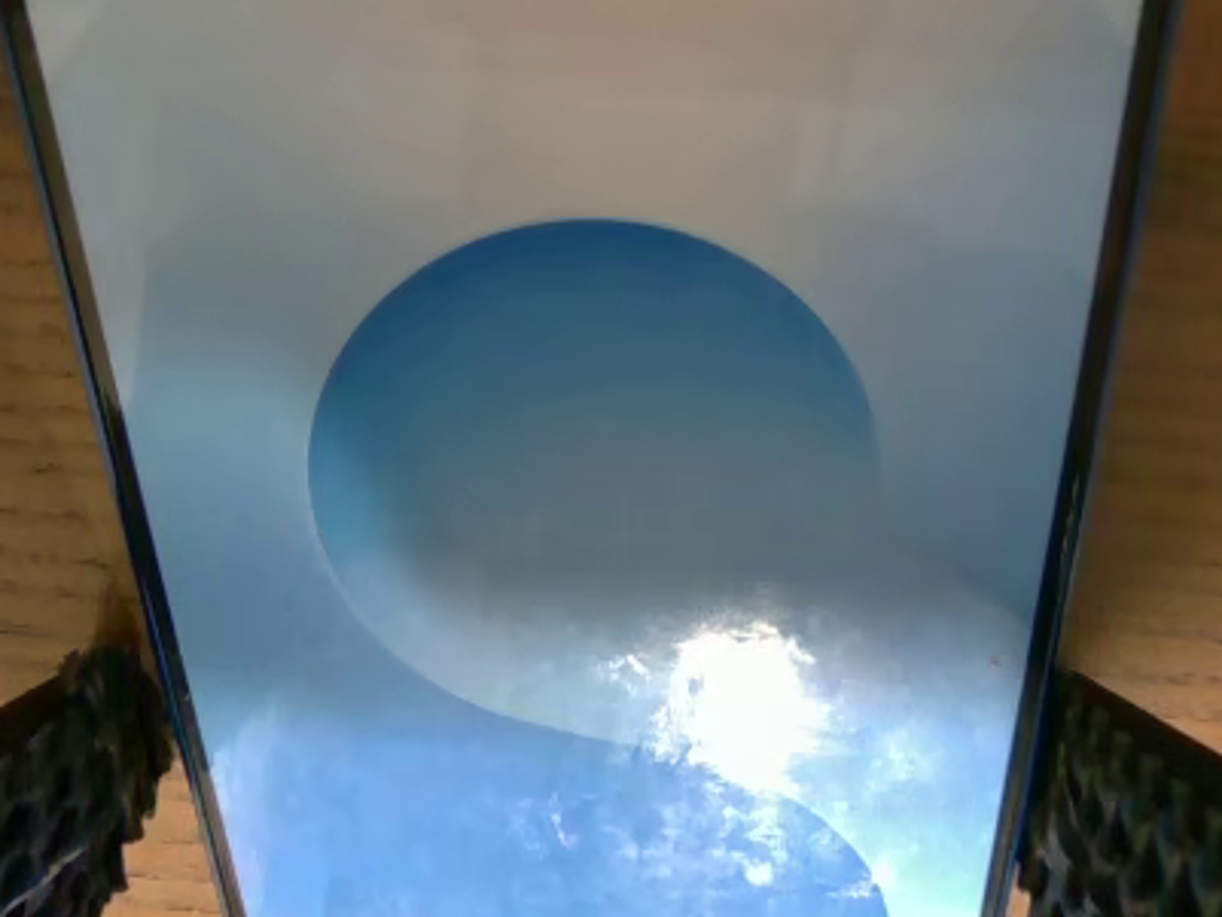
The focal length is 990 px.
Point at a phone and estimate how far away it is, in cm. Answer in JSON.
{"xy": [589, 141], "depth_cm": 6.5}
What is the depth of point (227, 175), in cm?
6.6
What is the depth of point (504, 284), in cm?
6.9
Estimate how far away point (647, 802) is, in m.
0.09
